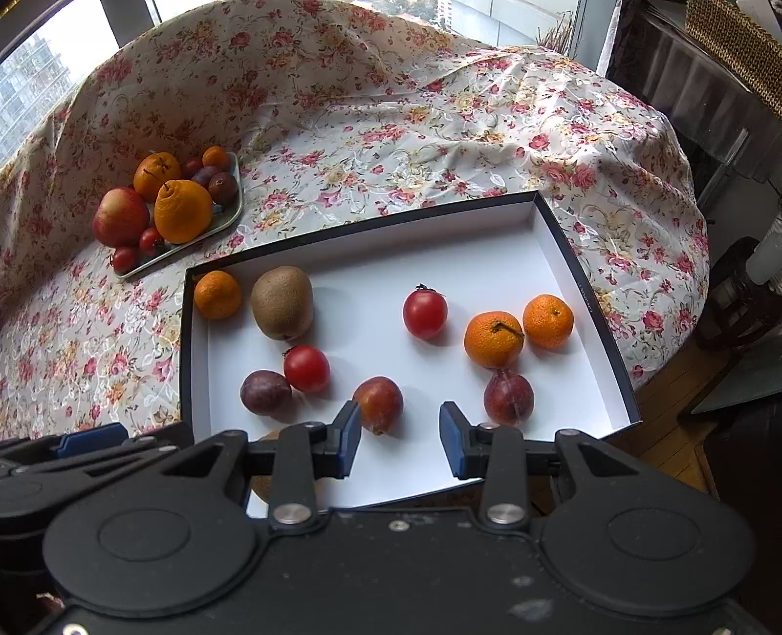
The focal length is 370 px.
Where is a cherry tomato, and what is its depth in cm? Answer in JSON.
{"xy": [424, 311], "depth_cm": 26.8}
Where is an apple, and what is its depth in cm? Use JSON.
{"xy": [120, 219], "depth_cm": 31.1}
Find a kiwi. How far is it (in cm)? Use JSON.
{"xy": [281, 301], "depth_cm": 26.1}
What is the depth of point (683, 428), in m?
0.604
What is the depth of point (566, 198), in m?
0.342
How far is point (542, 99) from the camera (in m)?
0.374
